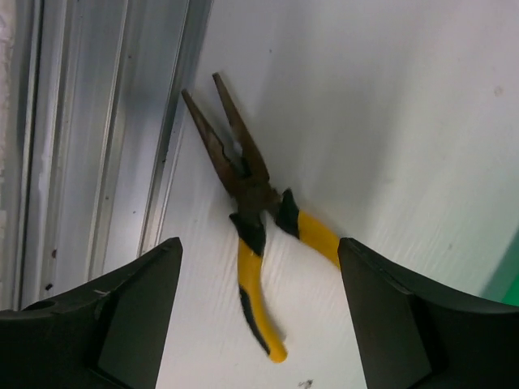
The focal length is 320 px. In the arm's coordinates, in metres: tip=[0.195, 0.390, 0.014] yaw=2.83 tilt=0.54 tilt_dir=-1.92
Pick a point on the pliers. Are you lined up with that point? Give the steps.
Pliers: at (247, 185)
Where the gripper would land: (258, 232)
Error right in the picture ~ -0.005 m
Error up in the picture ~ 0.025 m
Picture right, in the arm's axes = (cos(yaw), sin(yaw)) = (cos(2.83), sin(2.83)) = (-0.952, 0.307)
Picture up, in the arm's axes = (-sin(yaw), cos(yaw)) = (-0.307, -0.952)
Move = error right * picture right + error up * picture up = -0.005 * (-0.952, 0.307) + 0.025 * (-0.307, -0.952) = (-0.003, -0.025) m
New position = tip + move = (0.195, 0.390) + (-0.003, -0.025) = (0.192, 0.365) m
Distance to move = sqrt((-0.003)**2 + (-0.025)**2) = 0.025 m
Lined up (within 0.02 m)? 0.025 >= 0.02, so no
